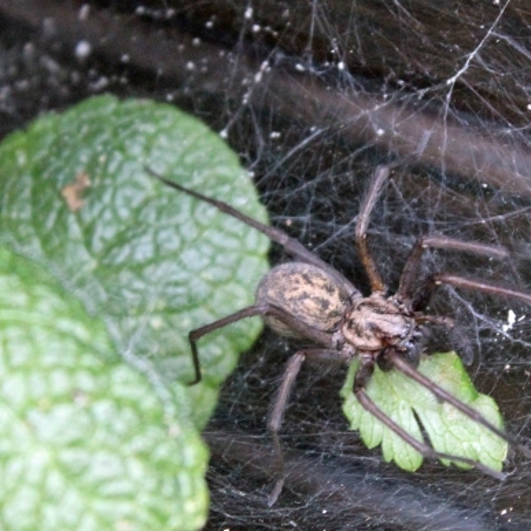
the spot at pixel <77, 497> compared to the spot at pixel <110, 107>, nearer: spot at pixel <77, 497>
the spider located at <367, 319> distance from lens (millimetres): 131
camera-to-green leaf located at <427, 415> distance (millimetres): 123
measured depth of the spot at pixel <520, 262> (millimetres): 125
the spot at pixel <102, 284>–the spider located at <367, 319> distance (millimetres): 27
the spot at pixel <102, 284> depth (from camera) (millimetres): 131
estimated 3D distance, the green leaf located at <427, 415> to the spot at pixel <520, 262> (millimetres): 17
